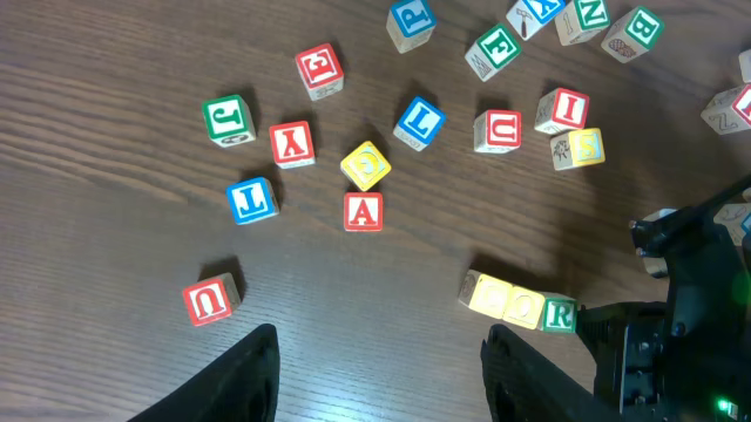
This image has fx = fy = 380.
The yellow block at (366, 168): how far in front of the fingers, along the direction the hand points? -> To be level with the yellow block at (366, 168), the gripper must still advance 217 millimetres.
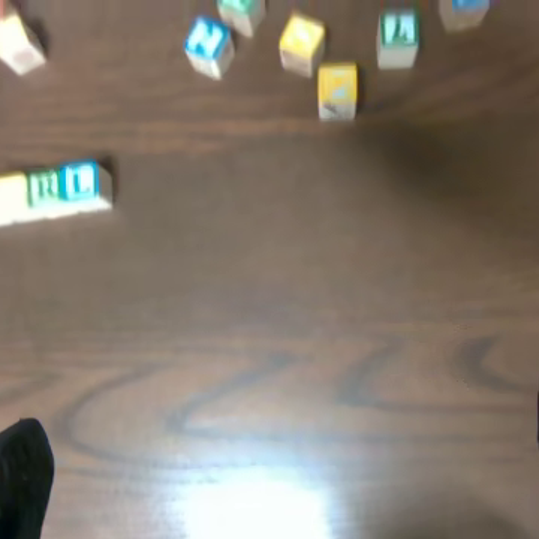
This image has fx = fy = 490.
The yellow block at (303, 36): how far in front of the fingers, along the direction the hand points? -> To be level with the yellow block at (303, 36), the gripper must still advance 364 millimetres.
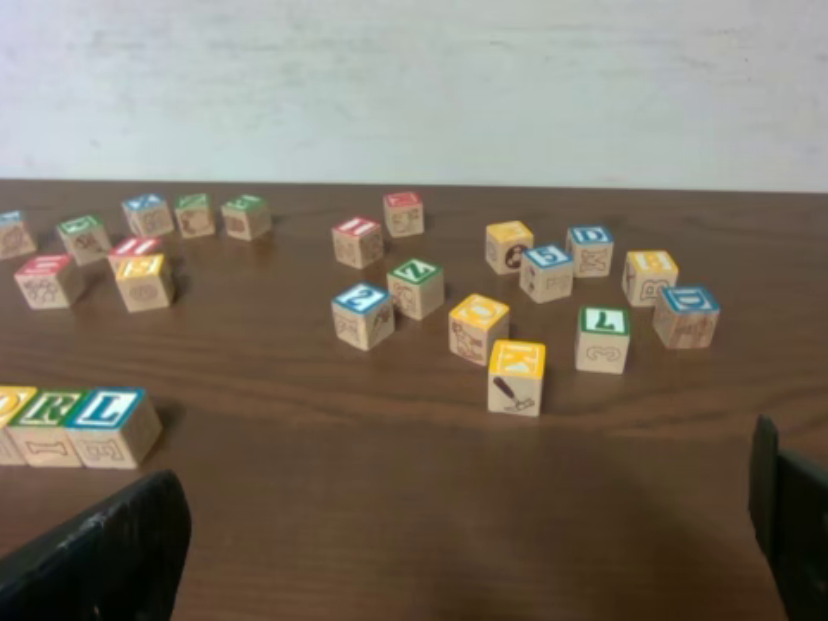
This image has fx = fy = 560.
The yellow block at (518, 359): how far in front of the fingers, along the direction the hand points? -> To be level with the yellow block at (518, 359), the gripper must still advance 205 millimetres.
